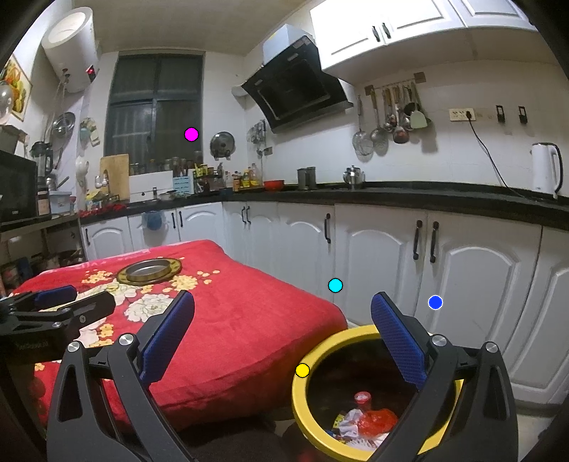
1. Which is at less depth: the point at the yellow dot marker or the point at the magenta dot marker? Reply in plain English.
Should be the point at the yellow dot marker.
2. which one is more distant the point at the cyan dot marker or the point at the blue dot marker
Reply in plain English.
The point at the cyan dot marker lies farther out.
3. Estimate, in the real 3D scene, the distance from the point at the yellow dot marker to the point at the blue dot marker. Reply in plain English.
~54.7 centimetres
